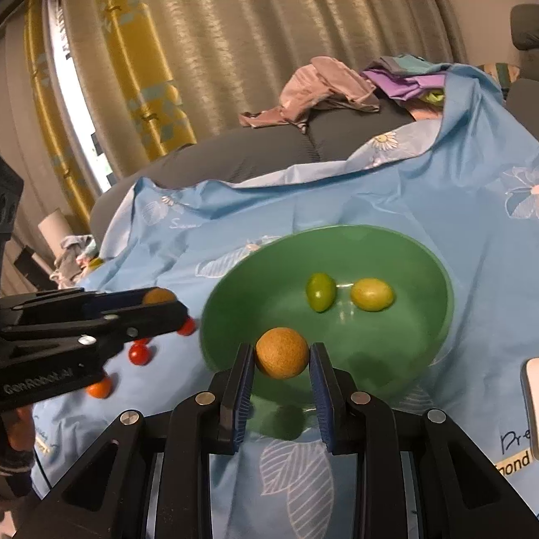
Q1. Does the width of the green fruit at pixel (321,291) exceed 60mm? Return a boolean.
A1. false

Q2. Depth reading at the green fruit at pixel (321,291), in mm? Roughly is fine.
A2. 273mm

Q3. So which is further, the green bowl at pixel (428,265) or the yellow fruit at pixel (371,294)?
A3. the yellow fruit

